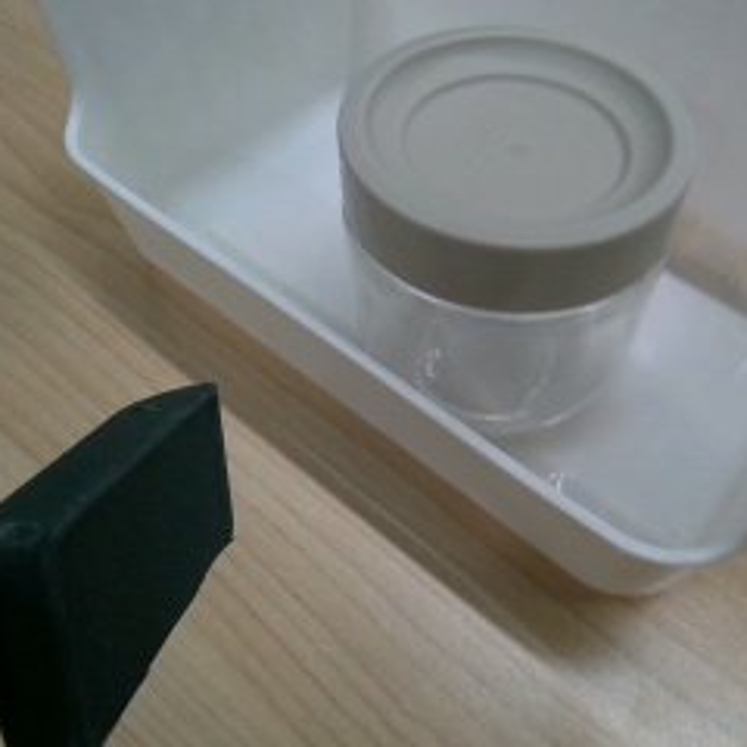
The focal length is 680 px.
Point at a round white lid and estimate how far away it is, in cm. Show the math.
Pixel: (515, 144)
Endpoints: (343, 169), (689, 169)
Apparent size = 689 - 343 = 346 px
True size: about 7.2 cm
Depth = focal length * true size / apparent size = 680 * 7.2 / 346 = 14.2 cm
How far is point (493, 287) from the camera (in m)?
0.135
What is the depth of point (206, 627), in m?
0.172
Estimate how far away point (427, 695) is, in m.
0.166
